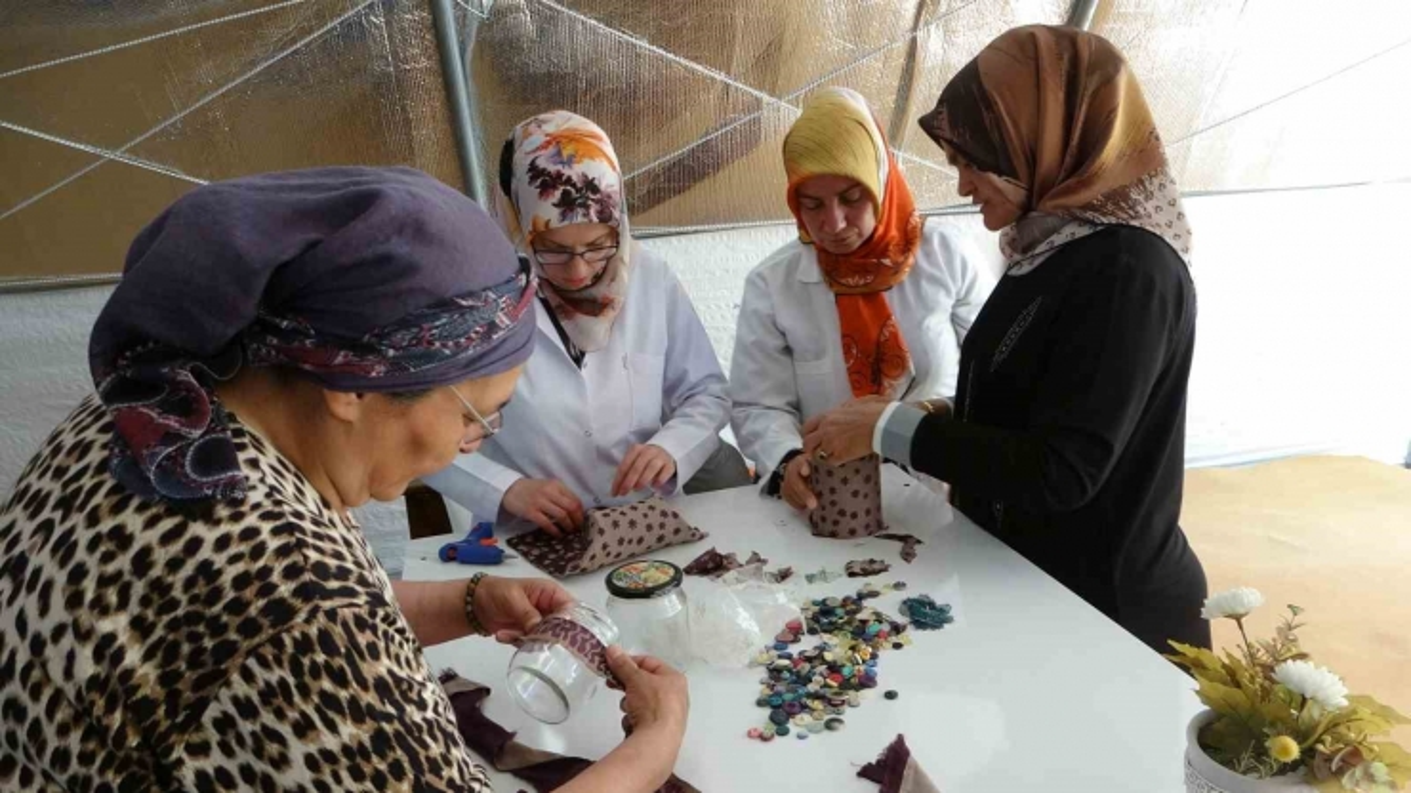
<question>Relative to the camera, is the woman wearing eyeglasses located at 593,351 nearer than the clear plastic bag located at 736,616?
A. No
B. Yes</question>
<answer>A</answer>
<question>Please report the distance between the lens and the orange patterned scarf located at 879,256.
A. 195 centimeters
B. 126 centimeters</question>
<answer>A</answer>
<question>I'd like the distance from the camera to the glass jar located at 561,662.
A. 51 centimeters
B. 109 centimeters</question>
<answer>B</answer>
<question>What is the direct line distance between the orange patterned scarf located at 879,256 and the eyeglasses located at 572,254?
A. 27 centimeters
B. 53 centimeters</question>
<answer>B</answer>
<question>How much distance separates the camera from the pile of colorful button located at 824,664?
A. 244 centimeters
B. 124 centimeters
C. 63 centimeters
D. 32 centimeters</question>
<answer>B</answer>
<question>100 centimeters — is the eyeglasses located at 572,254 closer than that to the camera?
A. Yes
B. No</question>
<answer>B</answer>
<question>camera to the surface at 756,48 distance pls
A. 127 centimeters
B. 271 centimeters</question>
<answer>B</answer>
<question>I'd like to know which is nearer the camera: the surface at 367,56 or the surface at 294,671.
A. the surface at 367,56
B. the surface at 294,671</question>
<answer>B</answer>
